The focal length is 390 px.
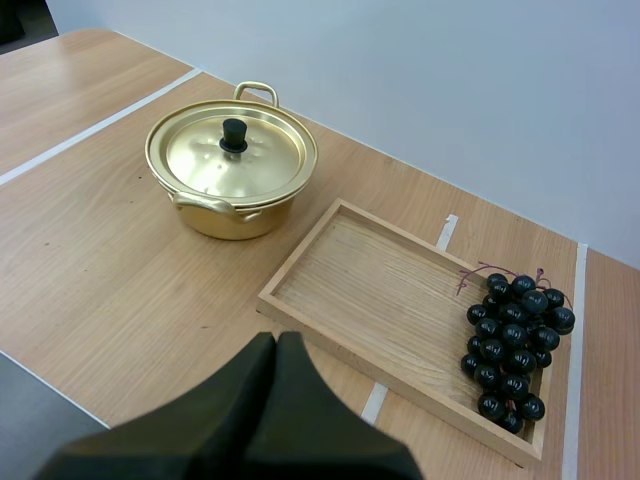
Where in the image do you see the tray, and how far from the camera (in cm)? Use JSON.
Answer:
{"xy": [380, 290], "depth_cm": 39.1}

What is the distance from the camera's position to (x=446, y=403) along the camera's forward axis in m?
0.312

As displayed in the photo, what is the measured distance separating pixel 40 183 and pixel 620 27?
23.33 inches

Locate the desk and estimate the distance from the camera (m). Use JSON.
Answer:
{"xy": [110, 290], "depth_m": 0.352}

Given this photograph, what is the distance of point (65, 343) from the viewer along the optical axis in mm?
316

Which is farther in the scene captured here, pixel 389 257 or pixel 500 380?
pixel 389 257

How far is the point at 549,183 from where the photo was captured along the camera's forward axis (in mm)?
469

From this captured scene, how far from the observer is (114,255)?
375mm

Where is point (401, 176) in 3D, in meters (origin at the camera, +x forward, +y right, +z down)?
(0.528, 0.108, -0.092)

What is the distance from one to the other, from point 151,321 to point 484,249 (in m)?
0.373

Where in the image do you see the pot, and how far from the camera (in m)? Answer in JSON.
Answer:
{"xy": [230, 220], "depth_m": 0.354}

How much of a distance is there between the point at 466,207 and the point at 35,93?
1.936 ft

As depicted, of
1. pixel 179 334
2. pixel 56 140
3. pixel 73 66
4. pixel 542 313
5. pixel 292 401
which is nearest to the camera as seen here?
pixel 292 401

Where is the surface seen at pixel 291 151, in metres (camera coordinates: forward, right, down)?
(0.411, -0.033, -0.098)

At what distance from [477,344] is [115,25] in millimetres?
726

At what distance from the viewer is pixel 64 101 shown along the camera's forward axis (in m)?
0.511

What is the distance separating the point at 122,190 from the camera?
43.0 cm

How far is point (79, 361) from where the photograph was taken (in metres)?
0.309

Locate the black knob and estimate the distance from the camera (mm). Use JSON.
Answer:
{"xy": [233, 135], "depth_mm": 372}

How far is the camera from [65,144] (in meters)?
0.460

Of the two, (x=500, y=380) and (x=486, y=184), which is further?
(x=486, y=184)
